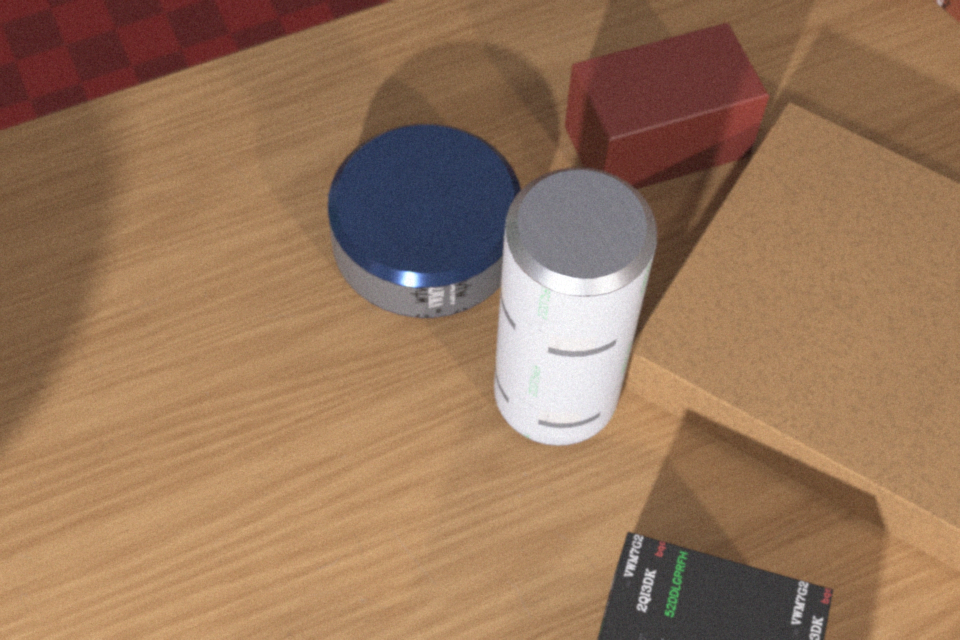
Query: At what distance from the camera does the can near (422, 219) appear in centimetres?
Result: about 62 cm
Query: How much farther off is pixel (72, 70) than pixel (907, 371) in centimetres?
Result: about 105 cm
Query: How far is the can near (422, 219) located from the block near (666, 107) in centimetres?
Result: about 12 cm
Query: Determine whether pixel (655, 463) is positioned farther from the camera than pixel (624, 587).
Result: yes
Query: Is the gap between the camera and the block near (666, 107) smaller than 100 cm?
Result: yes
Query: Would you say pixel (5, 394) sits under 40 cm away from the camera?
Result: no
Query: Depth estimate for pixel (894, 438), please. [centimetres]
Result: about 58 cm
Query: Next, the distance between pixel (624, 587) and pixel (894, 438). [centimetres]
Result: about 13 cm
